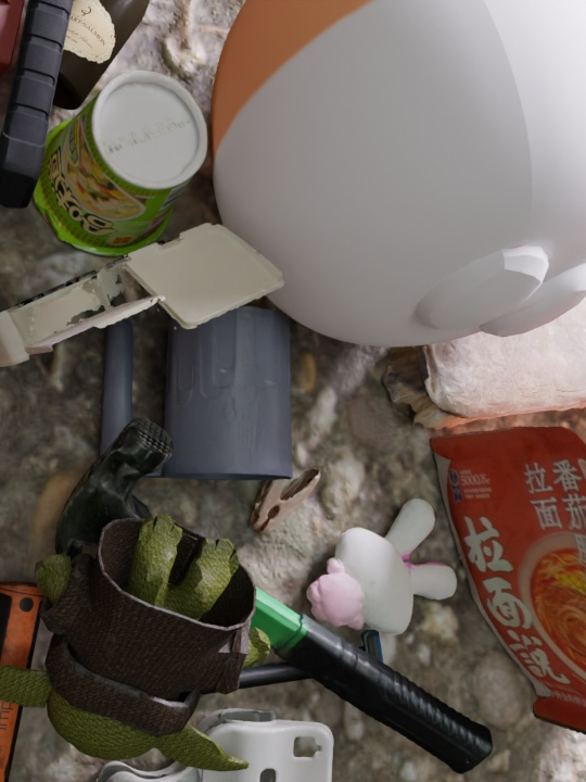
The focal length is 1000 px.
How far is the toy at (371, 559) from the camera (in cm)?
68.4
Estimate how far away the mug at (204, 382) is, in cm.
63.8
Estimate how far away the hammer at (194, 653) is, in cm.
61.9
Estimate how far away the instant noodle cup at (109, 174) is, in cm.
61.5
